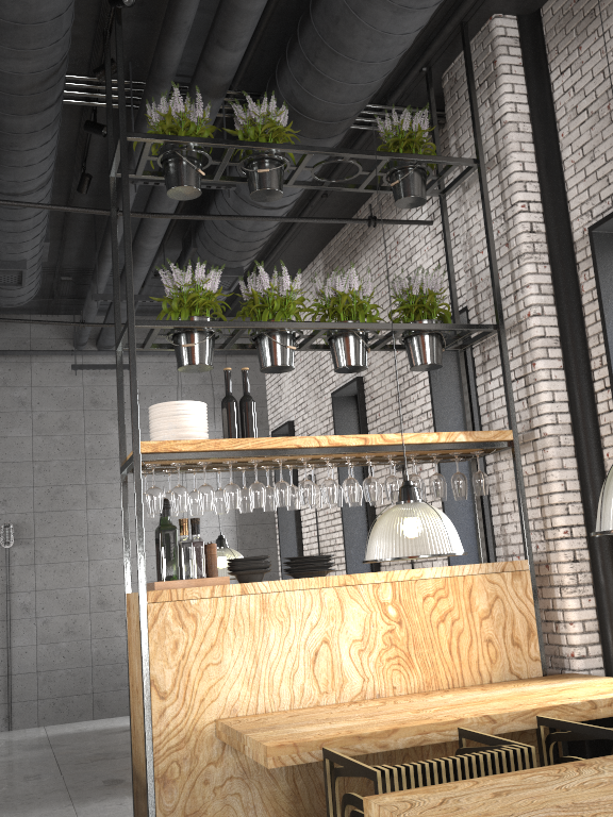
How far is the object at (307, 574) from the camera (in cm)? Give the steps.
Edge pixels: (286, 574), (331, 573)
Real span ~ 26.2 cm
Span in the image = sqrt((331 - 286)**2 + (574 - 573)**2) = 45 px
Focal length ~ 940 px
Depth = focal length * real span / span in the image = 940 * 26.2 / 45 = 547.3 cm
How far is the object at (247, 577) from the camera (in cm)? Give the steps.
Edge pixels: (230, 574), (270, 571)
Real span ~ 22.5 cm
Span in the image = sqrt((270 - 230)**2 + (574 - 571)**2) = 40 px
Depth = focal length * real span / span in the image = 940 * 22.5 / 40 = 528.8 cm
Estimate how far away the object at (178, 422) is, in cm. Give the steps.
Edge pixels: (149, 423), (207, 423)
Real span ~ 33.7 cm
Span in the image = 207 - 149 = 58 px
Depth = focal length * real span / span in the image = 940 * 33.7 / 58 = 546.2 cm
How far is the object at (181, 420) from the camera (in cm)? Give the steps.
Edge pixels: (150, 422), (207, 419)
Real span ~ 33.1 cm
Span in the image = sqrt((207 - 150)**2 + (422 - 419)**2) = 57 px
Depth = focal length * real span / span in the image = 940 * 33.1 / 57 = 545.9 cm
